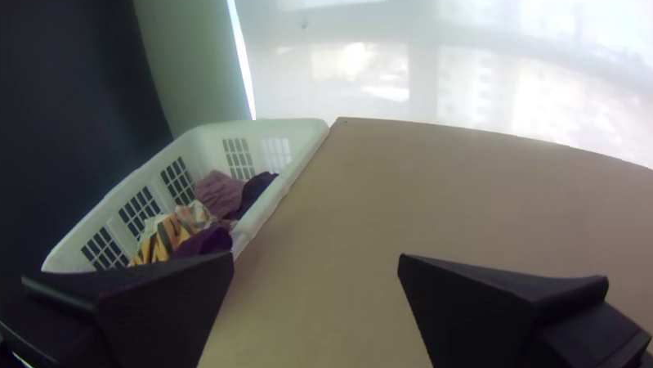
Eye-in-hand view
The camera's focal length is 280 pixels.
(1) What's the camera's distance to pixel <459, 12>? Report lengths in centimeters. Return JSON.
Solution: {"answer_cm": 53.4}
(2) ok so pixel <211, 87> and pixel <168, 323>, which one is further away from the camera in this shot
Return JSON.
Solution: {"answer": "pixel <211, 87>"}
(3) Checking: how far is pixel <78, 134> from my camera right now? Report lengths in centimeters. Return JSON.
Solution: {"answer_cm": 76.3}
(4) which one closer to camera, pixel <260, 356> or pixel <275, 156>? Return JSON.
Solution: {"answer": "pixel <260, 356>"}
(5) Depth estimate for pixel <133, 136>, please. Report lengths in centimeters. Return JSON.
Solution: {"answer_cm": 102.0}
(6) What's the spatial distance between pixel <168, 323> and pixel <275, 156>? Report lengths in centimeters. Return JSON.
Solution: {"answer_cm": 60.4}
(7) Estimate the real-world distance between pixel <459, 12> and pixel <133, 136>. Report lengths in centimeters. Return JSON.
Solution: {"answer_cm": 128.4}
